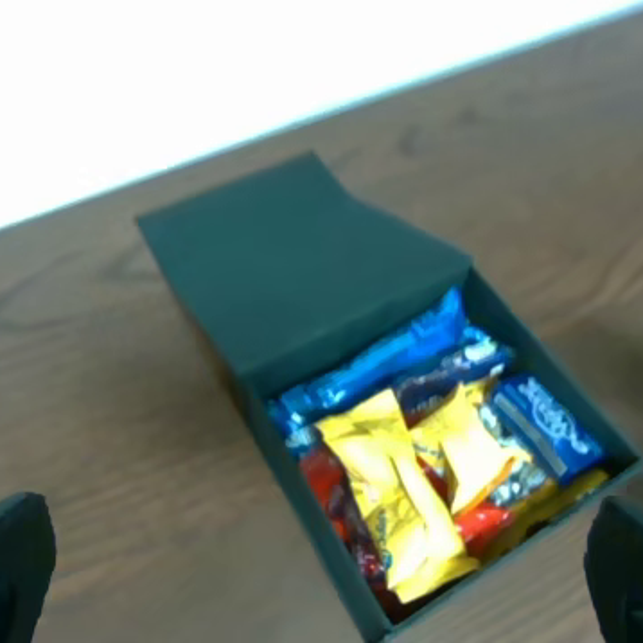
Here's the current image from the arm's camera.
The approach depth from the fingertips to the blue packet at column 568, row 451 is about 23 centimeters.
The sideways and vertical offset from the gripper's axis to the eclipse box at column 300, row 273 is 1 centimeter to the left and 10 centimeters down.
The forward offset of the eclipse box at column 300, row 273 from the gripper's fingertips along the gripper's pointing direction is 37 centimeters.
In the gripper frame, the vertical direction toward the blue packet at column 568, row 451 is down.
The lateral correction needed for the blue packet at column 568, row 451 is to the right.
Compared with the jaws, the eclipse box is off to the left.
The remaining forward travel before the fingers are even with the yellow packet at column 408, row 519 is 18 centimeters.
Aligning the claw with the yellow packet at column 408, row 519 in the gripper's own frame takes 5 centimeters to the right and 18 centimeters down.
